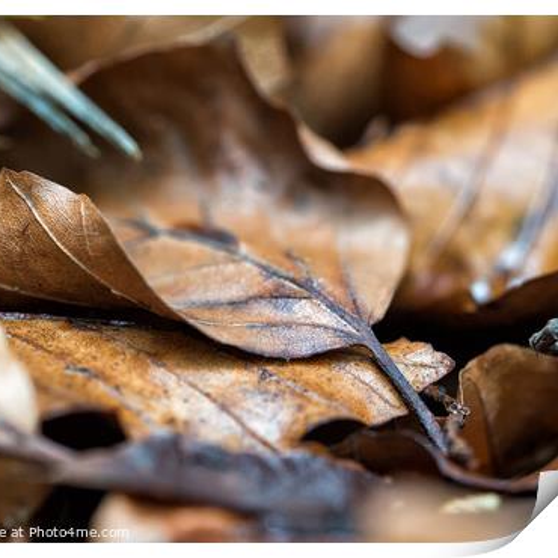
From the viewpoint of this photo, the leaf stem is 104 mm away.
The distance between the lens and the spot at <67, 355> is 106 mm.
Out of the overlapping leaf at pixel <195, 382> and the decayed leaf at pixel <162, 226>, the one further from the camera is the decayed leaf.
